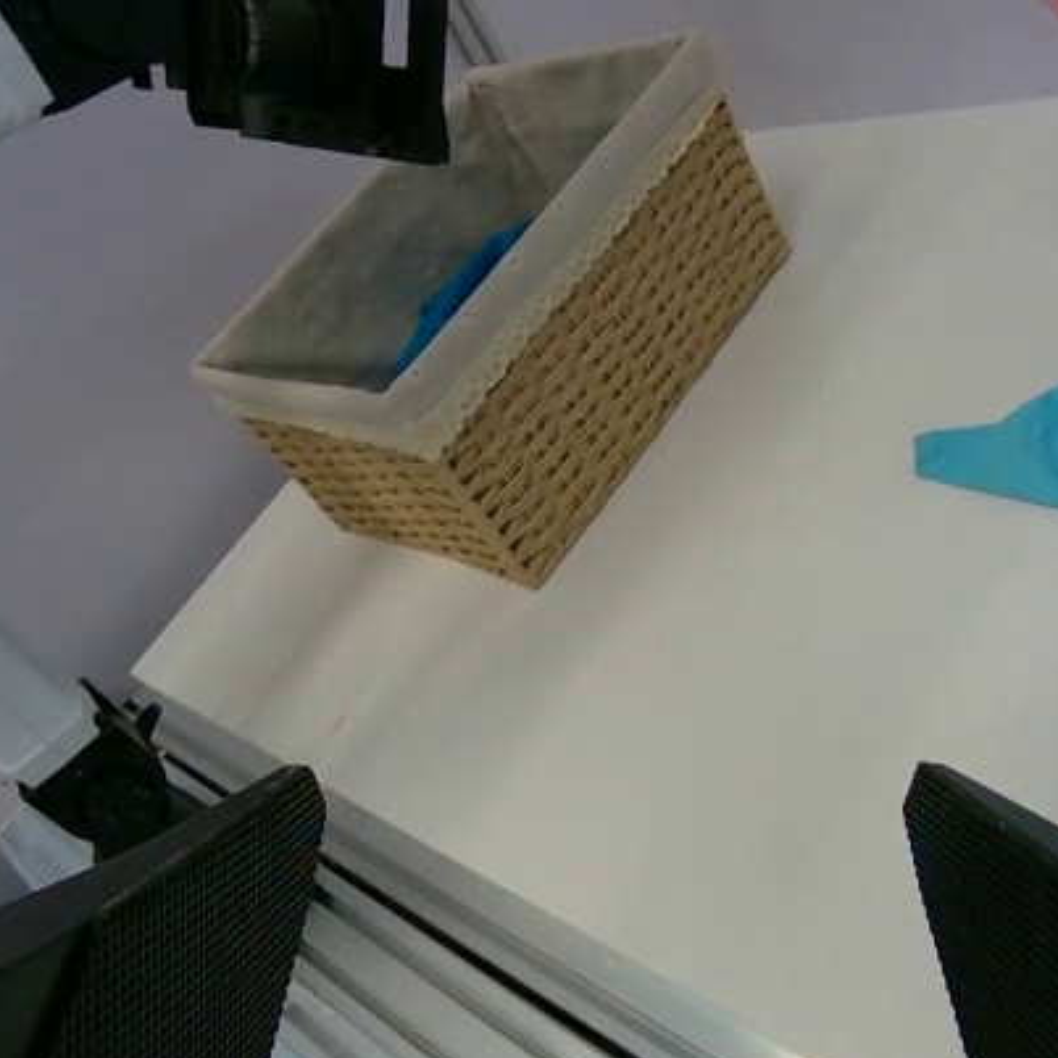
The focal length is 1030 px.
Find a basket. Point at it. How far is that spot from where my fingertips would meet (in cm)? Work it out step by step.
Where the fingertips would meet: at (606, 777), depth ≈ 14.9 cm
Basket: at (482, 459), depth ≈ 63.6 cm
Forward = object depth - fingertip depth = 63.6 - 14.9 = 48.7 cm
Right of the fingertips ≈ -8.2 cm
Down from the fingertips ≈ -13.3 cm
Straight-line distance = √(forward² + right² + down²) = √(48.7² + (-8.2)² + (-13.3)²) = 51.1 cm
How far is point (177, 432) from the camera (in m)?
0.91
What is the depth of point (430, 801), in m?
0.63
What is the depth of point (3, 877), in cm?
78.9
